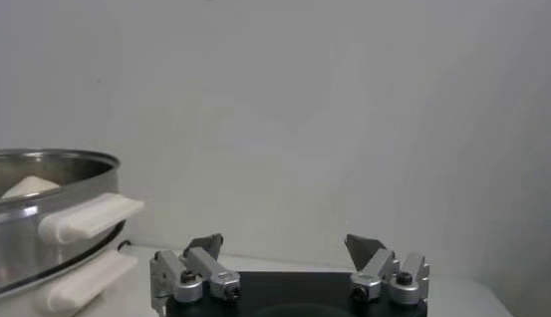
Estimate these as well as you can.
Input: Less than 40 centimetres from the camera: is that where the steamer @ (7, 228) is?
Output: Yes
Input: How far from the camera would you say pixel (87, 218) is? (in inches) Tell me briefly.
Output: From the viewpoint of this photo, pixel (87, 218) is 10.9 inches away.
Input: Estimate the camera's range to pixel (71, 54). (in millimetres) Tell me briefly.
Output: The camera is separated from pixel (71, 54) by 609 millimetres.
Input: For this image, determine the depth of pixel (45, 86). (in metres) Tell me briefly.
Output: The distance from the camera to pixel (45, 86) is 0.632 metres.
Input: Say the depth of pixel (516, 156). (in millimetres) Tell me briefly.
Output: Measured from the camera, pixel (516, 156) is 500 millimetres away.
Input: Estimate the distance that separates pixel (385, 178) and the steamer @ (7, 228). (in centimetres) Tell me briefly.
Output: The Euclidean distance from pixel (385, 178) to the steamer @ (7, 228) measures 48.9 centimetres.
